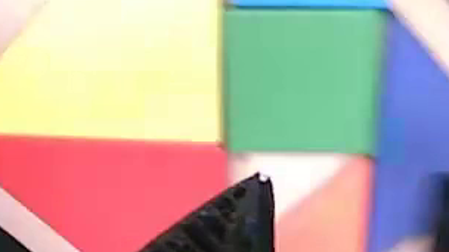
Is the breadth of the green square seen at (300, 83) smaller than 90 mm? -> yep
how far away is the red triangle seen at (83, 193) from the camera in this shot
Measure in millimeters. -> 169
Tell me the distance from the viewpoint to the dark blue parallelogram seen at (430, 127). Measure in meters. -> 0.157
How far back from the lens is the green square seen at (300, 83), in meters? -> 0.153
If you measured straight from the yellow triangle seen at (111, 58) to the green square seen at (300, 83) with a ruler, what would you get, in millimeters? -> 44
